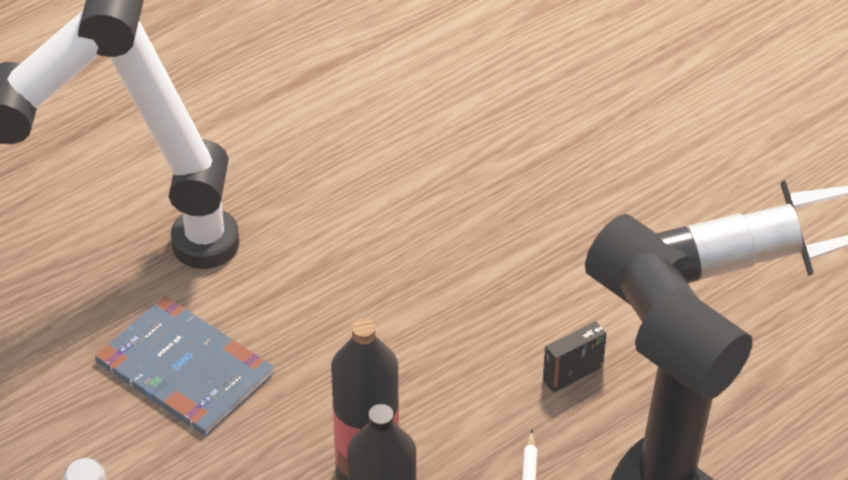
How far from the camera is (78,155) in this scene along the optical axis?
11.208 feet

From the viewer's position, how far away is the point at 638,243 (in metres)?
2.77

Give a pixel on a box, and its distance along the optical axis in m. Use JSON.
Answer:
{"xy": [574, 356], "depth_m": 3.066}

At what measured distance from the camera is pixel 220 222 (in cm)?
323.3

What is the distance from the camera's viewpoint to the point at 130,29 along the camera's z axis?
2916 millimetres

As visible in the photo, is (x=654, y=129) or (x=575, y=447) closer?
(x=575, y=447)

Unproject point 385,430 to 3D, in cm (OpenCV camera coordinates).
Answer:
(-4.7, 23.5, 268.2)

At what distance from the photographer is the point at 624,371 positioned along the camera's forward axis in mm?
3126

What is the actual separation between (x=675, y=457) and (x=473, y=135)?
886 millimetres

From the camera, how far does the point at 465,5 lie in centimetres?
365.8

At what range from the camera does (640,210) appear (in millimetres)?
3341

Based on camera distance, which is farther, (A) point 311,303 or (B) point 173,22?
(B) point 173,22

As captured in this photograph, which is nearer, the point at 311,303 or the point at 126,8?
the point at 126,8

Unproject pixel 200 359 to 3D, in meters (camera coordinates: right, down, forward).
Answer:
(-0.320, 0.171, 3.118)

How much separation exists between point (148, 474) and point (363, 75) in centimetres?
85.0

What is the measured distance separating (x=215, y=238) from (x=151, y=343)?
0.20 meters

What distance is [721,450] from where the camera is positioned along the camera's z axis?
3031 millimetres

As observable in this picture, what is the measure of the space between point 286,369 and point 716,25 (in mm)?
1007
